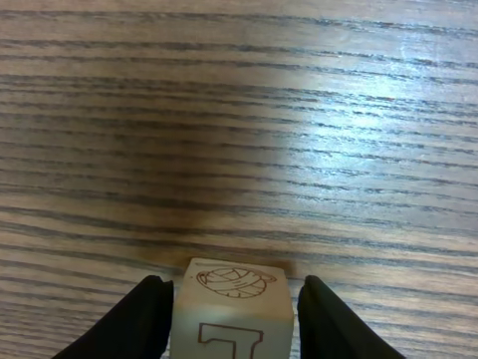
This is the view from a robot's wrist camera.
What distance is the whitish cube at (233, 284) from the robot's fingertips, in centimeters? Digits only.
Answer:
0.6
